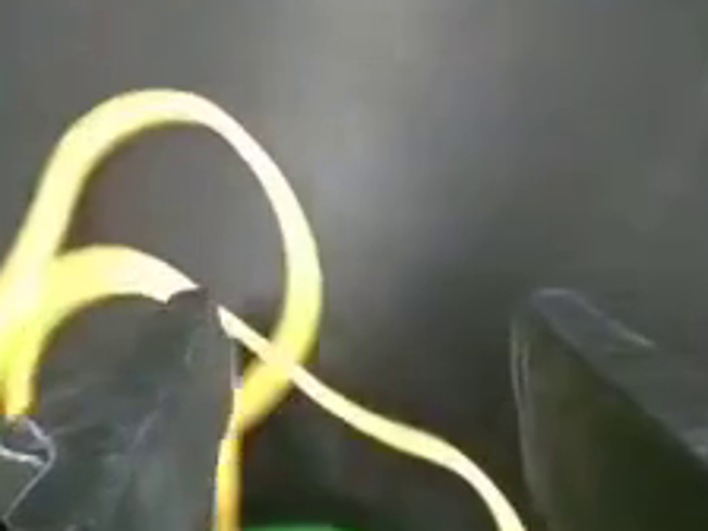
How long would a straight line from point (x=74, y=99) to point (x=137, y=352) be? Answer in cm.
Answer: About 5.9cm apart.
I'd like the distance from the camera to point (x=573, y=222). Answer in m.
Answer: Point (x=573, y=222) sits about 0.128m away.
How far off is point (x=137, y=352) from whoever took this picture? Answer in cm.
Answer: The camera is 8.6cm from point (x=137, y=352).
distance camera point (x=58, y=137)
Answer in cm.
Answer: Approximately 13.3cm.
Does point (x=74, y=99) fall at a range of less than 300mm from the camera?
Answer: Yes
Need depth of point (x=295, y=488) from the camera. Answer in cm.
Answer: About 12.7cm.
